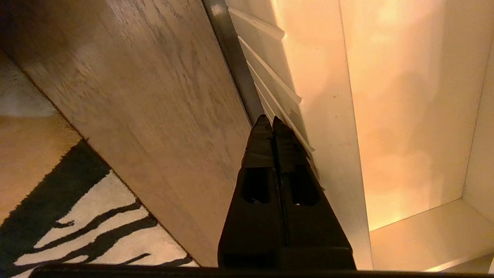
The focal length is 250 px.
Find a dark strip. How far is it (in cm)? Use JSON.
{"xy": [81, 169], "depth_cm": 53.3}
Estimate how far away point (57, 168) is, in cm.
52.0
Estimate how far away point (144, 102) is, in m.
0.495
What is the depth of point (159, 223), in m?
0.654
